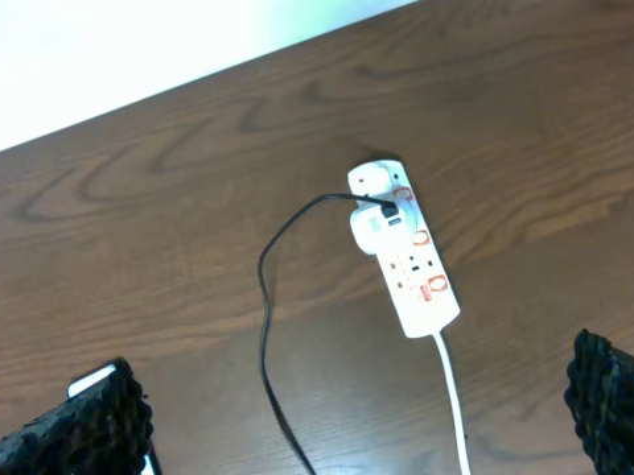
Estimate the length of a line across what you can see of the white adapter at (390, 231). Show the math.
Actual size ≈ 20.7 cm
Edges: (363, 163), (432, 333)
Size in the image = √((432 - 363)² + (333 - 163)²) = 183 px
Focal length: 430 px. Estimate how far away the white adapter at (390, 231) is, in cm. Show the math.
Depth = focal length × actual size / size in the image = 430 × 20.7 / 183 = 48.6 cm
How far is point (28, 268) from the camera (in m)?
0.561
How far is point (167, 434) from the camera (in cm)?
49.4
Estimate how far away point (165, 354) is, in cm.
51.5
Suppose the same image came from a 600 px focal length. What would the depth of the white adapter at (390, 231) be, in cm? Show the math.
Depth = focal length × actual size / size in the image = 600 × 20.7 / 183 = 67.9 cm
